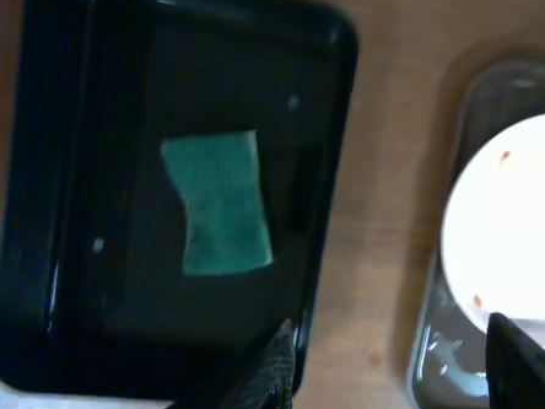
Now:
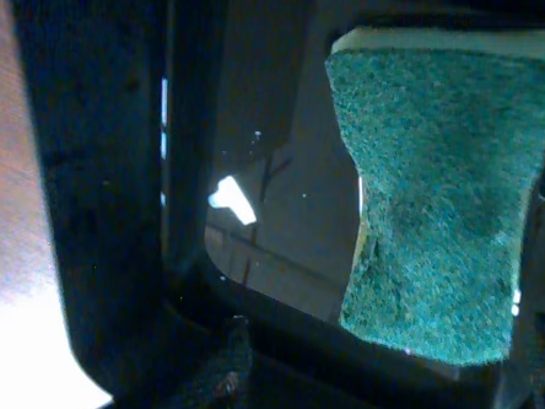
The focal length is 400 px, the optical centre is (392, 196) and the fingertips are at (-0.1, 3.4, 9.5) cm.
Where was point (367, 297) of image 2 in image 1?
[195, 249]
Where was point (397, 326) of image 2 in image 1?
[210, 257]
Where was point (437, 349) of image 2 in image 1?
[231, 264]
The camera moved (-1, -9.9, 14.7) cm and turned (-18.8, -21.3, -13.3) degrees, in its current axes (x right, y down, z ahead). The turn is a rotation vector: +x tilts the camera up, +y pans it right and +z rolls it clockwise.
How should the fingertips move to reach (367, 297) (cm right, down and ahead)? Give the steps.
Same point in image 1: (195, 249)
Lens distortion: small
With the camera's turn undone = (195, 249) rotated by (18.8, 21.3, 13.3) degrees = (364, 90)
Disparity in y = 90 − 297 = -207 px
Pixels from centre = 90 − 196 = -106 px
Depth = (focal length × move down − pixels from centre × move ahead) / disparity = (400 × (-9.9) − (-106) × 14.7) / (-207) = (-3960 − (-1558.2)) / (-207) = -2401.8 / (-207) = 11.6 cm
Right of the camera = (x − centre x) × depth / focal length = (367 − 392) × 11.6 / 400 = -0.7 cm
Down from the camera = (y − centre y) × depth / focal length = (297 − 196) × 11.6 / 400 = 2.9 cm
From the fingertips = (right, down, depth) − fingertips = (-0.7, 2.9, 11.6) − (-0.1, 3.4, 9.5) = (-0.6, -0.5, 2.1) cm
Between the fingers? no
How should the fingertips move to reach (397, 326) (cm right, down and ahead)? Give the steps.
Same point in image 1: (210, 257)
Lens distortion: small
With the camera's turn undone = (210, 257) rotated by (18.8, 21.3, 13.3) degrees = (375, 101)
Disparity in y = 101 − 326 = -225 px
Pixels from centre = 101 − 196 = -95 px
Depth = (focal length × move down − pixels from centre × move ahead) / disparity = (400 × (-9.9) − (-95) × 14.7) / (-225) = (-3960 − (-1396.5)) / (-225) = -2563.5 / (-225) = 11.4 cm
Right of the camera = (x − centre x) × depth / focal length = (397 − 392) × 11.4 / 400 = 0.1 cm
Down from the camera = (y − centre y) × depth / focal length = (326 − 196) × 11.4 / 400 = 3.7 cm
From the fingertips = (right, down, depth) − fingertips = (0.1, 3.7, 11.4) − (-0.1, 3.4, 9.5) = (0.2, 0.3, 1.9) cm
Between the fingers? no
